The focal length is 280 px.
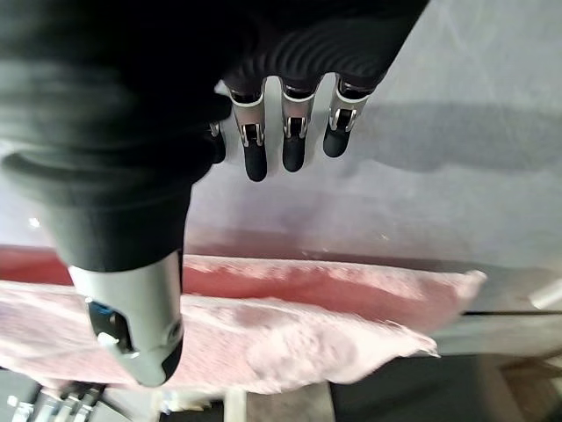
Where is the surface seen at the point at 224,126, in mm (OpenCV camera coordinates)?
(-26, -62, 173)

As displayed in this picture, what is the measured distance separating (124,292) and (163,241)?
0.059 feet

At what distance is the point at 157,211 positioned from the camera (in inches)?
2.37

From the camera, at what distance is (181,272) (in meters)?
0.085

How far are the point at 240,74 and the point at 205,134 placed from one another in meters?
0.028

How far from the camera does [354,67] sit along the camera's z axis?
8.3 centimetres

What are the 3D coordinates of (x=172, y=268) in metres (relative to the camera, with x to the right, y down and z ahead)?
(-0.026, 0.012, 0.078)

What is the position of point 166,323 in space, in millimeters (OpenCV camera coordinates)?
(-30, 30, 84)

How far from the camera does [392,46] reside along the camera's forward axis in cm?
7.7

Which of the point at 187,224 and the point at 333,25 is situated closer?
the point at 333,25

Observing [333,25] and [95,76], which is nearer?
[95,76]

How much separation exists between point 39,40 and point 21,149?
20mm

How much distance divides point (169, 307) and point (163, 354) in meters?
0.020

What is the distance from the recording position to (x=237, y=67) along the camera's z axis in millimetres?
67

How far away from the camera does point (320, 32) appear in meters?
0.067

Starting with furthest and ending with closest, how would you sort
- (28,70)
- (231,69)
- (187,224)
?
(187,224) > (231,69) > (28,70)

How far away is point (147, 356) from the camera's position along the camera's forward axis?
0.287 feet

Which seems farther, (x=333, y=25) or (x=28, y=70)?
(x=333, y=25)

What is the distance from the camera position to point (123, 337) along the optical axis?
0.080 metres

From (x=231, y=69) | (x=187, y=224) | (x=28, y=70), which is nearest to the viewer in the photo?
(x=28, y=70)

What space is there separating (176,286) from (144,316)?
0.012 meters

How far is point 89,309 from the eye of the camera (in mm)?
76

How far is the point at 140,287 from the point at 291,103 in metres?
0.104
